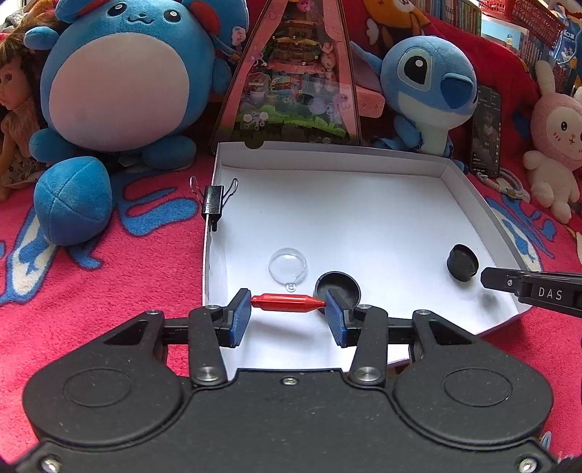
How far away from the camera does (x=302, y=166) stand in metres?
0.296

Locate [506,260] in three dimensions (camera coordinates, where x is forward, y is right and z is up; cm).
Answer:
(22.8, 24.0, -3.5)

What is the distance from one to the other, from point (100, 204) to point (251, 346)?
0.167 metres

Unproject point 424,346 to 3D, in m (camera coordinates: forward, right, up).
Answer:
(0.070, 0.041, -0.035)

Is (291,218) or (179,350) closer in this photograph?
(179,350)

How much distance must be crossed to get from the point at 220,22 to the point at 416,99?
0.763ft

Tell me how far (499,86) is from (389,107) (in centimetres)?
27.3

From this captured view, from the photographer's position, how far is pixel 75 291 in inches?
6.41

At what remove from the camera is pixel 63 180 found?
0.158 metres

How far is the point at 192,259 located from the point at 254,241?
0.171ft

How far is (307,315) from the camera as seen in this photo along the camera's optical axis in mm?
184

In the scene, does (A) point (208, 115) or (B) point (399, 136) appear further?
(B) point (399, 136)

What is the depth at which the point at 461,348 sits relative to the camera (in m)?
0.063

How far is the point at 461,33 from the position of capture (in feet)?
0.980

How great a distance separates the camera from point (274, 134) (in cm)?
29.6

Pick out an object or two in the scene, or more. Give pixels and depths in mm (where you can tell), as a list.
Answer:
- clear dome (288,265)
- shallow white box (469,189): 286 mm

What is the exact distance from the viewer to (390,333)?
9.6 centimetres
